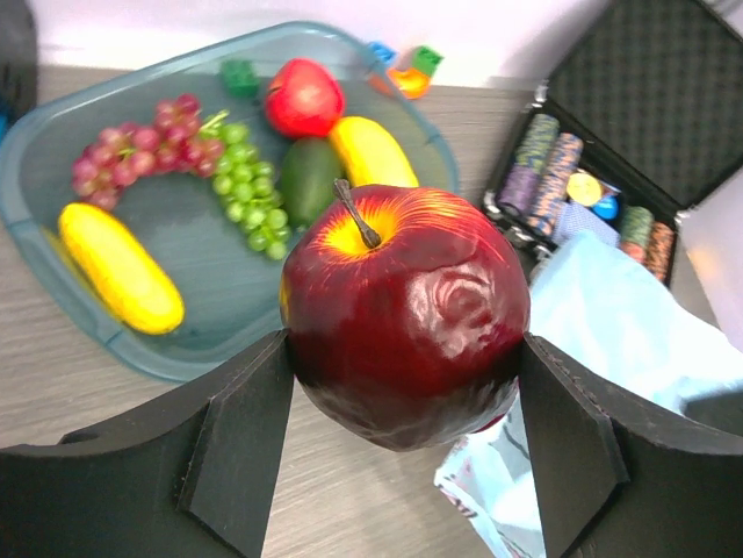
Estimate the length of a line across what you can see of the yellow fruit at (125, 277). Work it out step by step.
Actual size ≈ 12.6 cm
Opposite edges: (66, 206), (169, 330)
Size in pixels = √((169 - 66)² + (330 - 206)²) = 161 px
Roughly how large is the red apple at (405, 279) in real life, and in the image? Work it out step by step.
Actual size ≈ 7.2 cm
Opposite edges: (391, 448), (414, 188)
Size in pixels = √((414 - 391)² + (448 - 188)²) = 261 px
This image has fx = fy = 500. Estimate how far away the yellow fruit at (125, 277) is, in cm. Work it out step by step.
Depth = focal length × actual size / size in pixels = 500 × 12.6 / 161 = 39.1 cm
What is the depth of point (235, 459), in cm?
9.7
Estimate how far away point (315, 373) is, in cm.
13.0
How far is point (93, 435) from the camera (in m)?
0.07
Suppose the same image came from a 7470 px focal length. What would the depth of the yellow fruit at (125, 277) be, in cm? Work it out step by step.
Depth = focal length × actual size / size in pixels = 7470 × 12.6 / 161 = 584.6 cm
